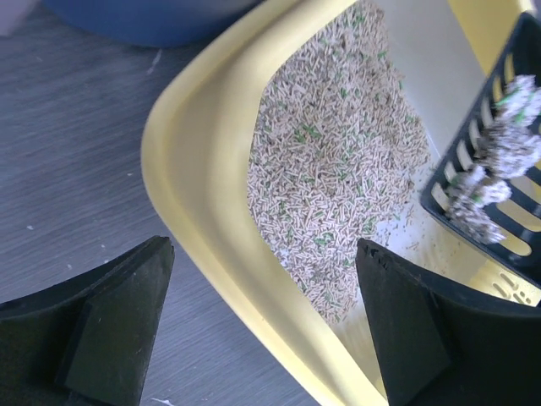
Q1. What's the depth to the litter box located at (198, 135), in cm?
A1. 15.4

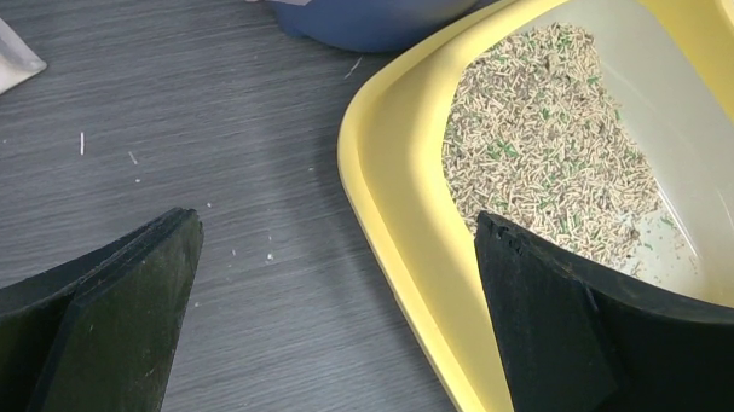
Q2. What's the depth to the litter box located at (654, 7), in cm?
A2. 32.3

